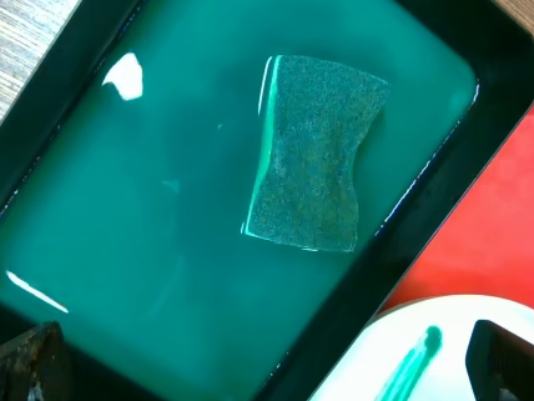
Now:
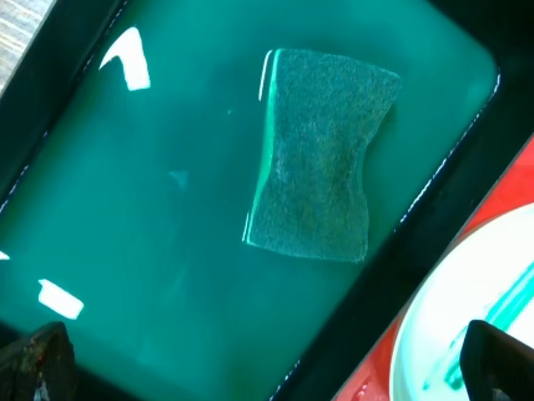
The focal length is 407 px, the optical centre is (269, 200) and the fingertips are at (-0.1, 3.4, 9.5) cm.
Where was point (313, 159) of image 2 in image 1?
[309, 155]
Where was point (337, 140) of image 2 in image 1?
[331, 139]
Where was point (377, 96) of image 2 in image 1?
[368, 100]
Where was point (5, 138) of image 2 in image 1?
[20, 131]
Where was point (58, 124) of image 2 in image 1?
[69, 119]
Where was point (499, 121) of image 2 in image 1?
[477, 127]
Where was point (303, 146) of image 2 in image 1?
[300, 144]
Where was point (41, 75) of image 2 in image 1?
[57, 73]
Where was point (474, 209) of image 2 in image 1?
[454, 204]
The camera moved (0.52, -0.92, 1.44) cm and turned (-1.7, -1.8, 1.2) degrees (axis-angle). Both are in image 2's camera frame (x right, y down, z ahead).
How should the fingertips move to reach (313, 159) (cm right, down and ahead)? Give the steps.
In image 1: (309, 155)
Lens distortion: small
Without the rotation = (309, 155) rotated by (1.7, 1.8, -1.2) degrees = (321, 142)
Parallax in y = 142 - 159 = -17 px
Pixels from centre = 142 - 200 = -58 px
Depth = (focal length · move down - pixels from centre · move ahead) / parallax = (407 · (-0.92) - (-58) · 1.44) / (-17) = (-374.44 - (-83.52)) / (-17) = -290.92 / (-17) = 17.1 cm
Right of the camera = (x - centre x) · depth / focal length = (313 - 269) · 17.1 / 407 = 1.8 cm
Down from the camera = (y - centre y) · depth / focal length = (159 - 200) · 17.1 / 407 = -1.7 cm
From the fingertips = (right, down, depth) - fingertips = (1.8, -1.7, 17.1) - (-0.1, 3.4, 9.5) = (1.9, -5.1, 7.6) cm
Would the fingertips close on that exact spot? no
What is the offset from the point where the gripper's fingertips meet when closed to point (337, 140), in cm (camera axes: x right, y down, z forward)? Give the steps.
In image 1: (331, 139)
Lens distortion: small
Without the rotation = (331, 139) rotated by (1.7, 1.8, -1.2) degrees = (343, 125)
Parallax in y = 125 - 140 = -15 px
Pixels from centre = 125 - 200 = -75 px
Depth = (focal length · move down - pixels from centre · move ahead) / parallax = (407 · (-0.92) - (-75) · 1.44) / (-15) = (-374.44 - (-108)) / (-15) = -266.44 / (-15) = 17.8 cm
Right of the camera = (x - centre x) · depth / focal length = (337 - 269) · 17.8 / 407 = 3.0 cm
Down from the camera = (y - centre y) · depth / focal length = (140 - 200) · 17.8 / 407 = -2.6 cm
From the fingertips = (right, down, depth) - fingertips = (3.0, -2.6, 17.8) - (-0.1, 3.4, 9.5) = (3.1, -6.0, 8.3) cm
Would the fingertips close on that exact spot? no
